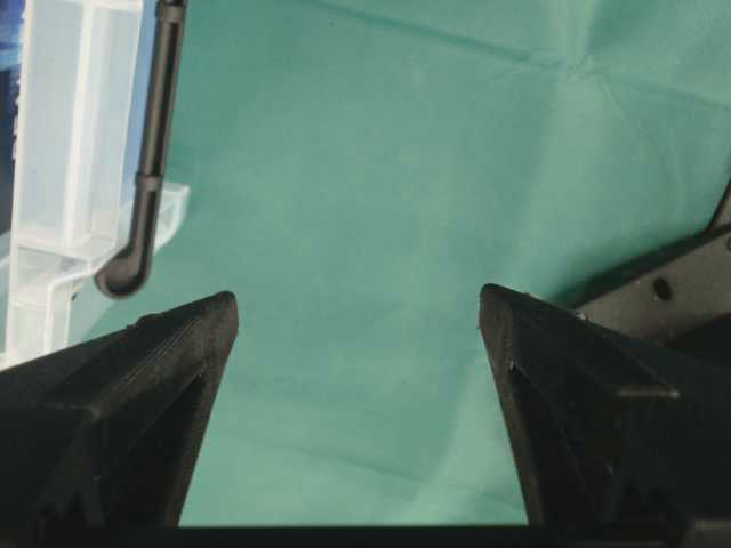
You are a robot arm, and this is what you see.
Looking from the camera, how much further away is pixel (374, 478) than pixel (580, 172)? 7 centimeters
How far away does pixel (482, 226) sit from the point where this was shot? 37 centimeters
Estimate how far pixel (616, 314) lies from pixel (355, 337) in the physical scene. 13 centimeters
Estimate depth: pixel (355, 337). 39 centimeters
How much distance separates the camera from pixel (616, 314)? 36 centimeters
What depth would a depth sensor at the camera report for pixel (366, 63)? 34 centimeters
